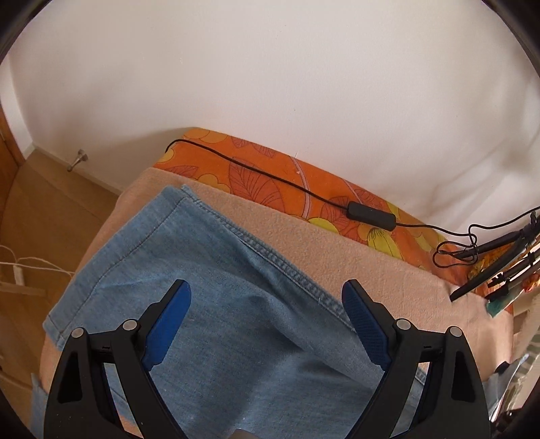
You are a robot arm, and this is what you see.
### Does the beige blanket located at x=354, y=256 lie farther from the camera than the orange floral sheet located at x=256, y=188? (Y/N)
N

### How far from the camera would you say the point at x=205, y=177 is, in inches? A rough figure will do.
9

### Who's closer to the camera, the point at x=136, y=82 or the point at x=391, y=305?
point at x=391, y=305

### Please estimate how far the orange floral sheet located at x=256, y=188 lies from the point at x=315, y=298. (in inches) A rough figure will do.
6

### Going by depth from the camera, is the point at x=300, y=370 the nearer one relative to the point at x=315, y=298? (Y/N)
Y

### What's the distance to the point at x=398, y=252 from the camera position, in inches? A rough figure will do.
10

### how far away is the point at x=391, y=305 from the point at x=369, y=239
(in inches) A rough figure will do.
4

